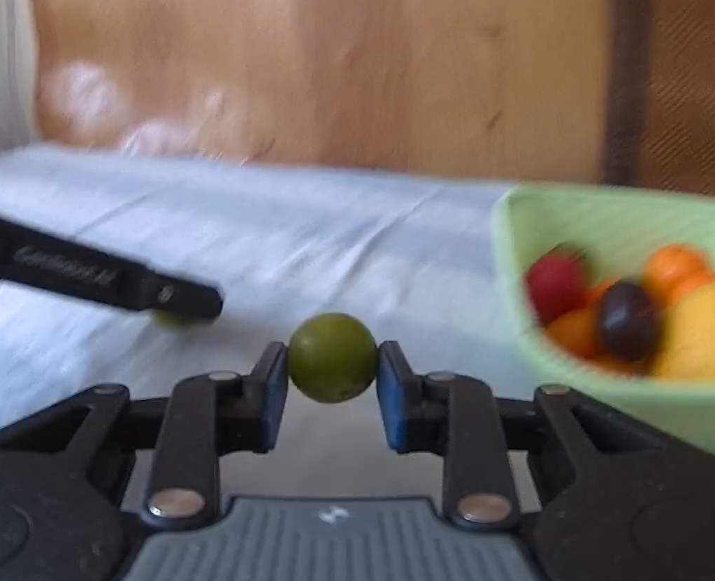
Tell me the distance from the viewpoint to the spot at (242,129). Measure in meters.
0.541 m

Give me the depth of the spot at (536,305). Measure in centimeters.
20.8 cm

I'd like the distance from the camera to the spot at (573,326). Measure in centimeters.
19.4 cm

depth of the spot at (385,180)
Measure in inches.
18.8 in

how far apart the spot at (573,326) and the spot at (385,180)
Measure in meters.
0.311 m

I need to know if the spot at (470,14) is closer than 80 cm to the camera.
yes

